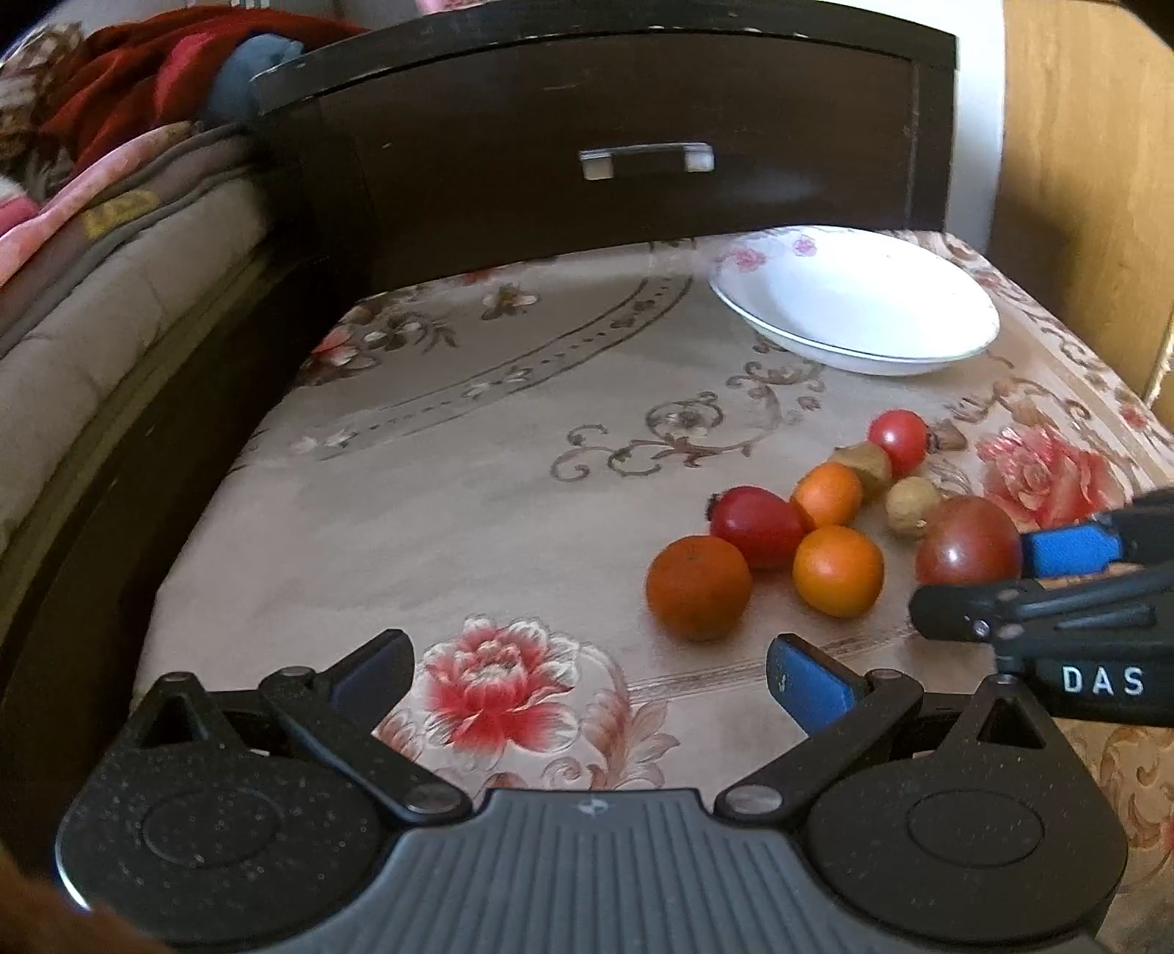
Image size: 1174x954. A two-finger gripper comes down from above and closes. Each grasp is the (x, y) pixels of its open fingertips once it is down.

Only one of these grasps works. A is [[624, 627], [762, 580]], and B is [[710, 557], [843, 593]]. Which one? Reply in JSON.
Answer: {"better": "A", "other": "finger_hits_object"}

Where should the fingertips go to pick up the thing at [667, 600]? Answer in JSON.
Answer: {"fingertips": [[614, 592], [779, 611]]}

